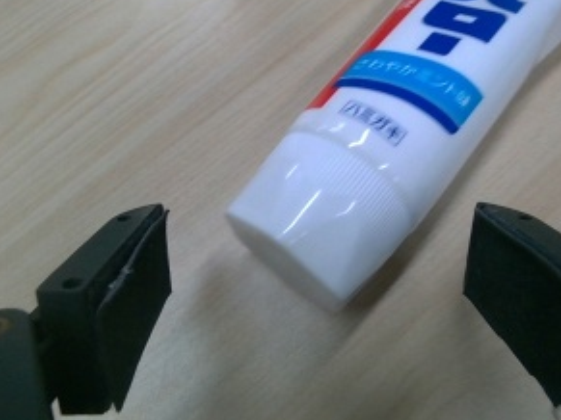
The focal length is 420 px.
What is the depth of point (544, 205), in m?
0.127
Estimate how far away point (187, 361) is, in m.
0.122
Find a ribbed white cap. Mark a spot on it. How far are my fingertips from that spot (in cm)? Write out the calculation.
Where the fingertips would meet: pixel (313, 230), depth: about 11.4 cm
Ribbed white cap: pixel (322, 232), depth: about 9.1 cm
Forward = object depth - fingertip depth = 9.1 - 11.4 = -2.3 cm
Right of the fingertips: about 0.0 cm
Down from the fingertips: about -0.1 cm
Distance = sqrt(forward^2 + right^2 + down^2) = sqrt((-2.3)^2 + 0.0^2 + (-0.1)^2) = 2.3 cm
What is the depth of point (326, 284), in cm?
9.2
